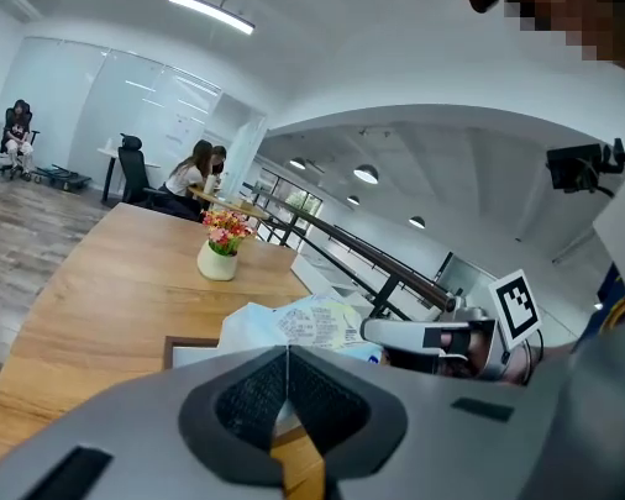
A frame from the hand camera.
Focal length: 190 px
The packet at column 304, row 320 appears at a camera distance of 13 cm.
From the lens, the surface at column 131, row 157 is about 120 cm away.
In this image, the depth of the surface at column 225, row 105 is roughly 265 cm.
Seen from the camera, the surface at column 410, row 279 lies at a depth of 101 cm.
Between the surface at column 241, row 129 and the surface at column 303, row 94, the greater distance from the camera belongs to the surface at column 241, row 129.
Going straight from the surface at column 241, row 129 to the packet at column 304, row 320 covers 407 cm.
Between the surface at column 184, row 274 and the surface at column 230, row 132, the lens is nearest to the surface at column 184, row 274.
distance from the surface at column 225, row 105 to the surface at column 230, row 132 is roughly 51 cm
